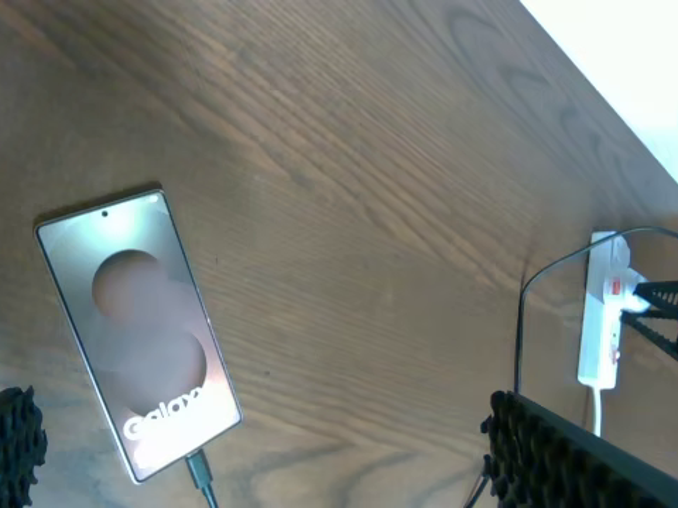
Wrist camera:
Check the length of the phone near column 110, row 246. It's about 16.2 cm long.
Quick one: is the phone near column 110, row 246 under 4.8 cm wide? no
Please tell me the depth of the phone near column 110, row 246 as seen from the camera. 26.7 cm from the camera.
